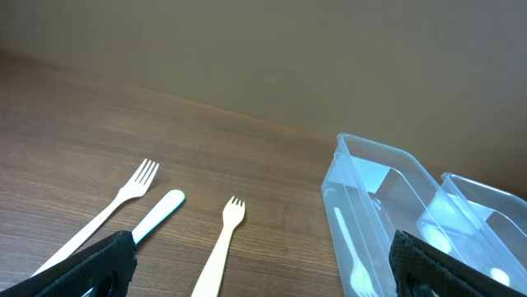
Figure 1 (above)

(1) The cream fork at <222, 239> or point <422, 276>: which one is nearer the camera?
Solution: point <422, 276>
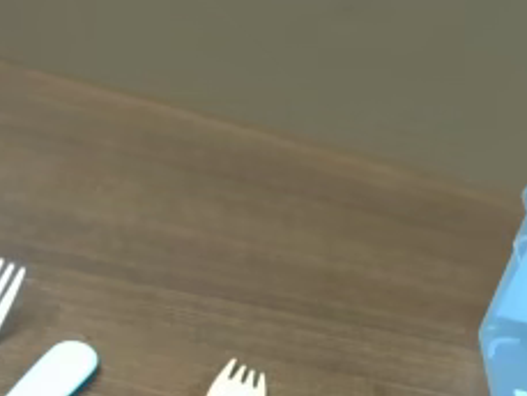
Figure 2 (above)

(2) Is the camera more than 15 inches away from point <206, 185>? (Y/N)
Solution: Y
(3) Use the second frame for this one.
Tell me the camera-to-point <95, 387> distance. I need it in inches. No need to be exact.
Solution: 13
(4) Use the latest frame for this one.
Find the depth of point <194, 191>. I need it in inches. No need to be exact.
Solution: 20
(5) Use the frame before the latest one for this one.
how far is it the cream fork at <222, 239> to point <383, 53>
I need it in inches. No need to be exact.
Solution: 19
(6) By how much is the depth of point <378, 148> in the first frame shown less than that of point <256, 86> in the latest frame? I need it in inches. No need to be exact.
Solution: 8
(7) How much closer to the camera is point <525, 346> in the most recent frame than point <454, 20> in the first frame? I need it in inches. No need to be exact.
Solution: 5
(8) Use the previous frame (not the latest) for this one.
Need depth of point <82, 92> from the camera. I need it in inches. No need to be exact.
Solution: 19
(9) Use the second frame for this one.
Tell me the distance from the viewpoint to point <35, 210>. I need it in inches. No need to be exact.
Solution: 17
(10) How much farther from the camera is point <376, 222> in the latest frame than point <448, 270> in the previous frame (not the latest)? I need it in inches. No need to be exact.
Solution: 19
